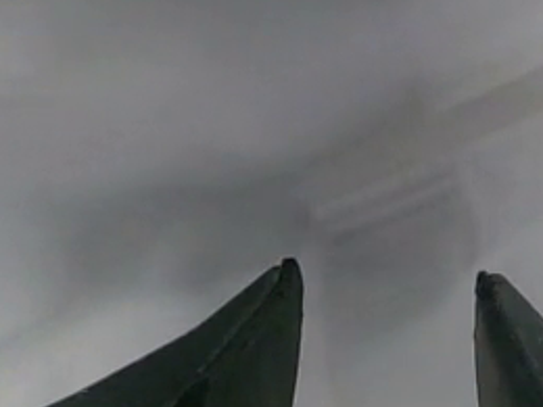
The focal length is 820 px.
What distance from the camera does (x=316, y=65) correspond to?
150 mm

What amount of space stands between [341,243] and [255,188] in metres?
0.021

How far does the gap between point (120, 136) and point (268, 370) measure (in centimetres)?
5.6

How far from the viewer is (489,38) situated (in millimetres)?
150

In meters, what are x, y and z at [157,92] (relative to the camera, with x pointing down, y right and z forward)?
(-0.020, -0.020, 0.151)

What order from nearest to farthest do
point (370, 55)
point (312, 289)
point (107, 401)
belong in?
point (107, 401), point (370, 55), point (312, 289)

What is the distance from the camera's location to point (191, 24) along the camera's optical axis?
146mm

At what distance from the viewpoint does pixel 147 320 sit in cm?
17.1

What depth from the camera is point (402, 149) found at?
158 mm

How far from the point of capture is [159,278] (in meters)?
0.168

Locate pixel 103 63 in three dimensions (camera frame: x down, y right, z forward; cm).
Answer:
(-2.4, -2.8, 14.8)

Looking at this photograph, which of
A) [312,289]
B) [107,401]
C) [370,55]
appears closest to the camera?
[107,401]

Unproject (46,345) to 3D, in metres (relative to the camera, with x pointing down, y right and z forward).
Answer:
(0.028, -0.043, 0.172)

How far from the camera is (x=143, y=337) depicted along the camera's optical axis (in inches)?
6.82

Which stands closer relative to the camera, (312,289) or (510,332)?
(510,332)

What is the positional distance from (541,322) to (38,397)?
4.31 inches

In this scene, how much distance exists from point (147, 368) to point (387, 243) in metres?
0.078

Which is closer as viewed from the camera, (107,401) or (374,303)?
(107,401)

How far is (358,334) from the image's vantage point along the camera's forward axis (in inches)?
6.97

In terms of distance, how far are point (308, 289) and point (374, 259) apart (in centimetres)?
1.5

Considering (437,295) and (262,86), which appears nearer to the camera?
(262,86)

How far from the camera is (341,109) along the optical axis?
0.154 meters
